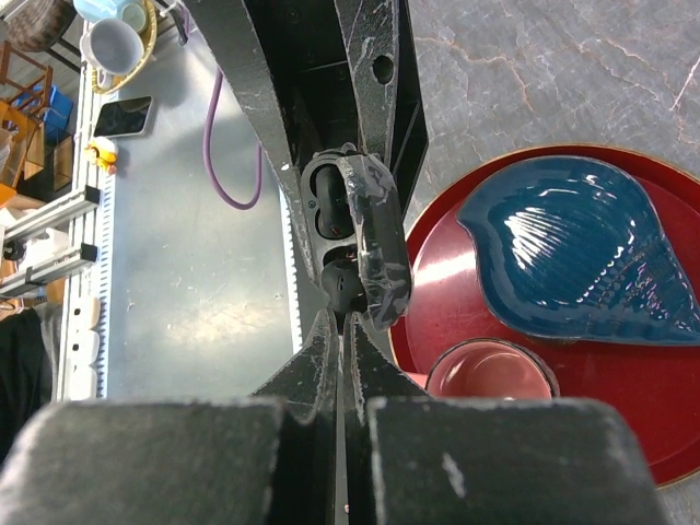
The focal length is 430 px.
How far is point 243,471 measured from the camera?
3.1 centimetres

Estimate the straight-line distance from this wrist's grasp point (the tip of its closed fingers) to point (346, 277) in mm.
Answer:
18

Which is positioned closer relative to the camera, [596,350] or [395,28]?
[395,28]

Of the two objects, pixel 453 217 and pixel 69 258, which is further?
pixel 69 258

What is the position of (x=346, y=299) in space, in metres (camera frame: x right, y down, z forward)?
(-0.001, 0.013, 0.155)

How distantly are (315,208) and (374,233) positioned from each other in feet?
0.105

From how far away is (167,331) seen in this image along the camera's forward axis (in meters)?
0.604

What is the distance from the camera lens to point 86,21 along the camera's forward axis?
78.7 centimetres

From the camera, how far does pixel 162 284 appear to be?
63.0 cm

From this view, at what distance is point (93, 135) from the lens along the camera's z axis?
0.786 metres

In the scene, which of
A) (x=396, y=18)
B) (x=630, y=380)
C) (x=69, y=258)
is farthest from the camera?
(x=69, y=258)

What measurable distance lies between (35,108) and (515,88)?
288.4cm

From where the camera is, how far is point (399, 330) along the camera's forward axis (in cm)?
43.7

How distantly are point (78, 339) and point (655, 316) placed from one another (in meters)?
0.750

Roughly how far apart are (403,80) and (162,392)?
1.832 feet

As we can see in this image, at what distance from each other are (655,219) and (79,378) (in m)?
0.758

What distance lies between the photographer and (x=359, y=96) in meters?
0.154

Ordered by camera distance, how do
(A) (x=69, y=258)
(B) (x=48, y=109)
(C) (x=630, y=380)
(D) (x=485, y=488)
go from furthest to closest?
(B) (x=48, y=109) → (A) (x=69, y=258) → (C) (x=630, y=380) → (D) (x=485, y=488)

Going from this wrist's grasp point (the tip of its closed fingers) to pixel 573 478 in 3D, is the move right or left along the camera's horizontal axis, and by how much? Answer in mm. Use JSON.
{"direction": "right", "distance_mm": 18}

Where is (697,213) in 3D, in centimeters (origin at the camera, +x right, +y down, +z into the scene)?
(29.0, -4.1, 35.2)

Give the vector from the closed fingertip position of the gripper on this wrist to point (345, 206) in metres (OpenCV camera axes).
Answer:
(0.001, -0.042, 0.008)

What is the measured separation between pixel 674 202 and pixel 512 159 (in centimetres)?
13.9

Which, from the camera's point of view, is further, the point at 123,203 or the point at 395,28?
the point at 123,203

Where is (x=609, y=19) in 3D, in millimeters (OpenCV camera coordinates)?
(261, -243, 421)

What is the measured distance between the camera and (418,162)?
20.0 cm

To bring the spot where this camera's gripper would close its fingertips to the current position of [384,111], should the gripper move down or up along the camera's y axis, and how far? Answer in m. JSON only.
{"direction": "up", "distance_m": 0.076}

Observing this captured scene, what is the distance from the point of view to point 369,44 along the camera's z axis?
14.5 centimetres
